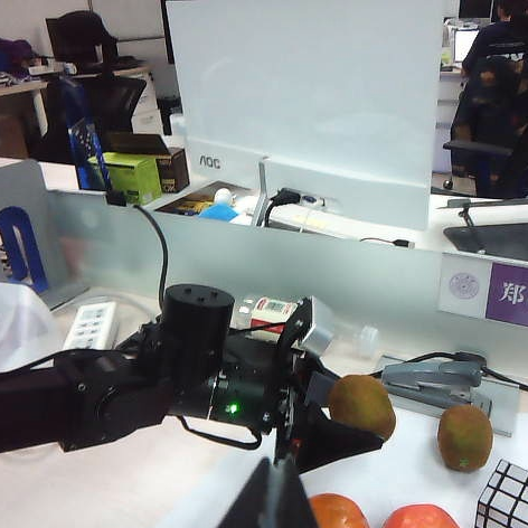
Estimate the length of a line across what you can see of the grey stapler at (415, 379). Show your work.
True span ≈ 11.0 cm
Edges: (383, 374), (473, 388)
Span in pixels = √((473 − 383)² + (388 − 374)²) = 91 px
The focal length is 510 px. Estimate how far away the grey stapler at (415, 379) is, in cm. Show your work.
Depth = focal length × true span ÷ span in pixels = 510 × 11.0 ÷ 91 = 61.6 cm
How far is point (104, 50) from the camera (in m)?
2.349
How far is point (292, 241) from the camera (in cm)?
72.1
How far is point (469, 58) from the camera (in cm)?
328.9
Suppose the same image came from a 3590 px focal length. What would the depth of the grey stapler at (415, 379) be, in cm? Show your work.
Depth = focal length × true span ÷ span in pixels = 3590 × 11.0 ÷ 91 = 434.0 cm
